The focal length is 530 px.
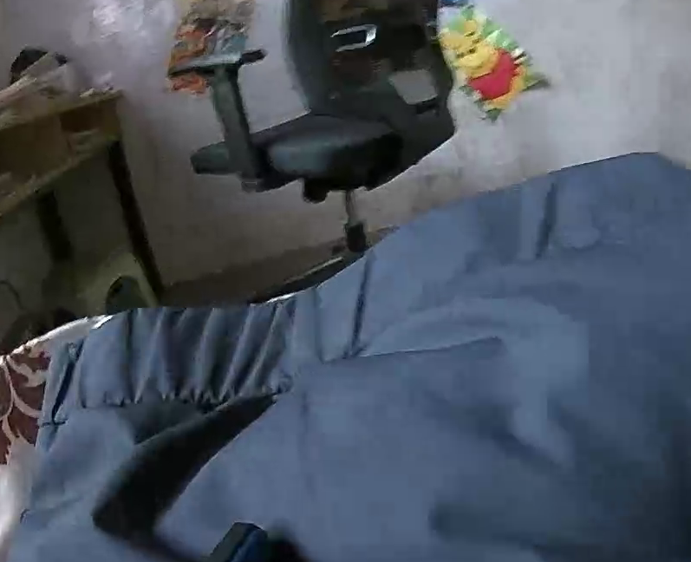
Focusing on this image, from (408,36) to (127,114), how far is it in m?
1.047

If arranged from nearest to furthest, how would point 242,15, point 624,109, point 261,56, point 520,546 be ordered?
point 520,546 < point 261,56 < point 242,15 < point 624,109

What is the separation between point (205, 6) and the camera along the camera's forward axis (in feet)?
4.886

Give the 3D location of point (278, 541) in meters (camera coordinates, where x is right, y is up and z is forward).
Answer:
(-0.018, -0.060, 0.116)

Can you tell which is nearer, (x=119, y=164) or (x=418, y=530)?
(x=418, y=530)

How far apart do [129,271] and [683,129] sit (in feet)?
6.838

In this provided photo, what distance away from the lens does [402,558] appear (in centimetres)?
10.2

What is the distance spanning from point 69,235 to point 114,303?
0.529 meters

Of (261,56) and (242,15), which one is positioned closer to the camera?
(261,56)

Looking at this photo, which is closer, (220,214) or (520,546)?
(520,546)

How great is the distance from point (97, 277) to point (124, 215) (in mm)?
464

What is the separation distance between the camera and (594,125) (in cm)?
180.0

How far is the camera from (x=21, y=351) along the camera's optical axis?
357 mm

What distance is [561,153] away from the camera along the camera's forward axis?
183.9cm

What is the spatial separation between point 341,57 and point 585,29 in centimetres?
127.4

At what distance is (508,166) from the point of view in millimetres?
1841

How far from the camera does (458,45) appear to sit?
1.649 m

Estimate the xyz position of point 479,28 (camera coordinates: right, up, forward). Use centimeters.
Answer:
(39.4, 87.2, 162.9)

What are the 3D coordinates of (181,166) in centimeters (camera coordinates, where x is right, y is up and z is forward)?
(-55.0, 38.4, 168.2)

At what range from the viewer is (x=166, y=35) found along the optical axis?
4.941 ft

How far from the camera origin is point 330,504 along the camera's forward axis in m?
0.118

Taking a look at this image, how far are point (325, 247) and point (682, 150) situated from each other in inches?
59.21

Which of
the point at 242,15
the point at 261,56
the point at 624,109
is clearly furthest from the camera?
the point at 624,109
